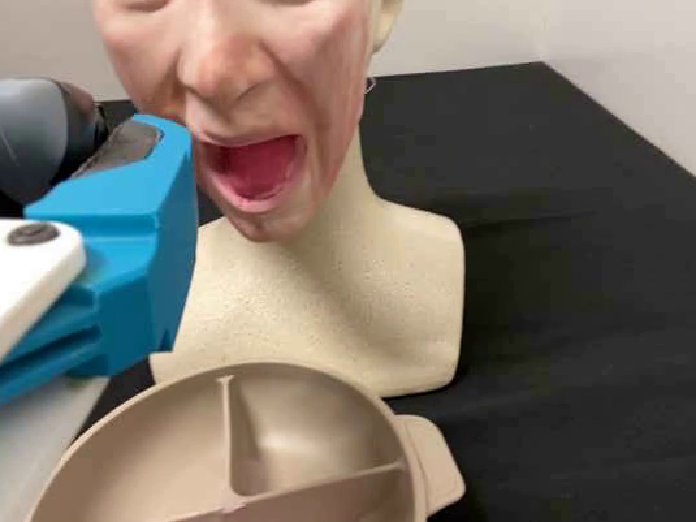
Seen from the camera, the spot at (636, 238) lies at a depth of 45.4cm.
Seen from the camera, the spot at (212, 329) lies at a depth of 35.6cm.
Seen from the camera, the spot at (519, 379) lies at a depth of 34.8cm.
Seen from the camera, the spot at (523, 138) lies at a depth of 64.7cm.
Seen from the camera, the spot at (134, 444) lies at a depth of 30.4cm.
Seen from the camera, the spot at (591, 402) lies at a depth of 32.7cm.
